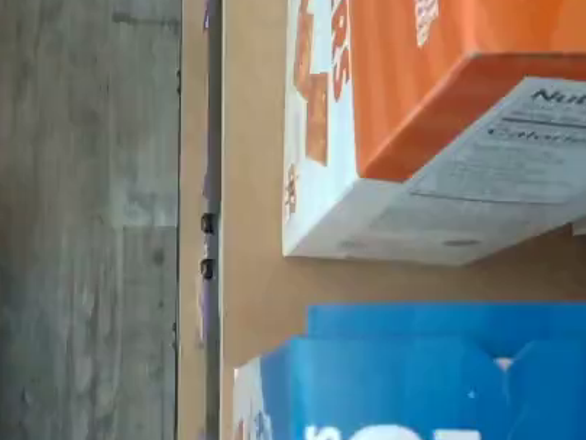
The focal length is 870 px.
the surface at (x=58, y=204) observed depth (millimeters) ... 1038
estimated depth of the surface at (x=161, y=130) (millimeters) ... 1074
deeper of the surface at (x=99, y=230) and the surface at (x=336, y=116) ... surface at (x=99, y=230)
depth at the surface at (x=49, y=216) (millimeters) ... 1034
